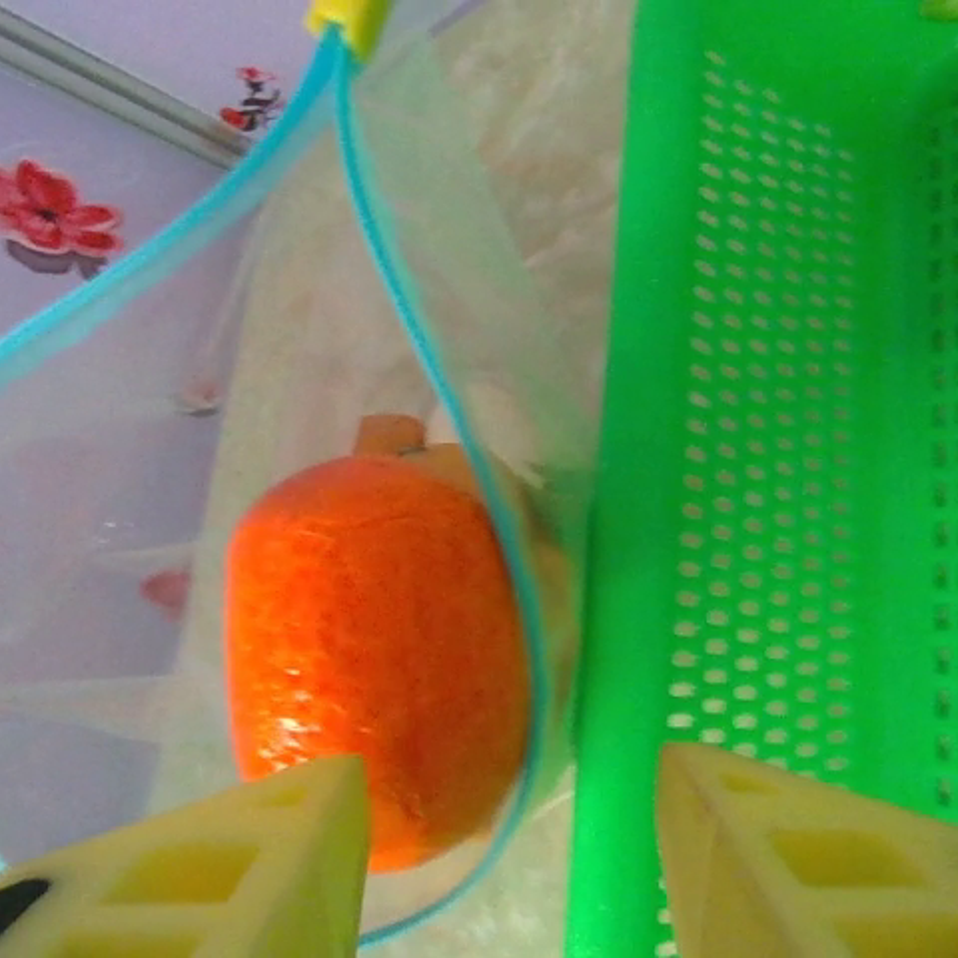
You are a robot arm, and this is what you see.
**Question:** Any idea how wide the orange is? Roughly is fine. Say it as you would aloud.
**Answer:** four centimetres

